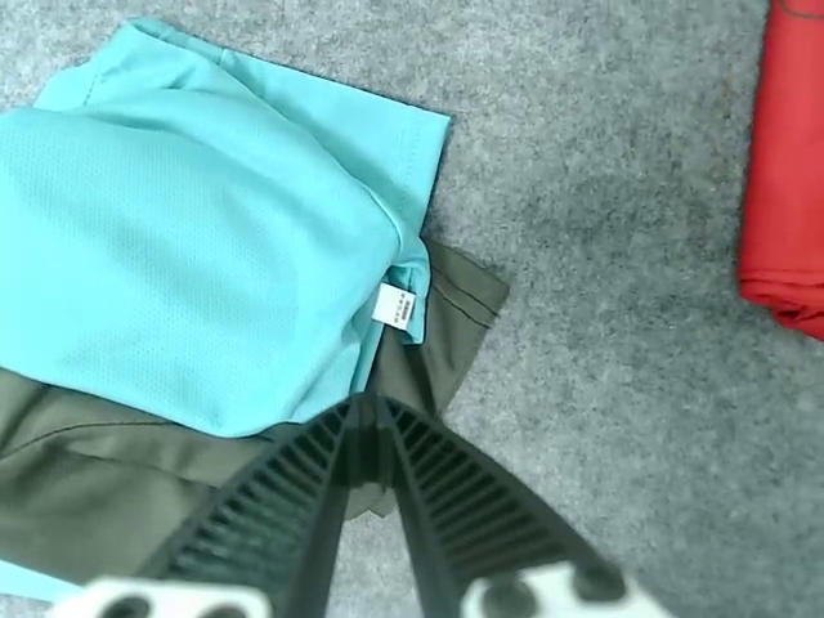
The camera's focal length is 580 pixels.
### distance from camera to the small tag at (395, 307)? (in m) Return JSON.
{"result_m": 0.20}

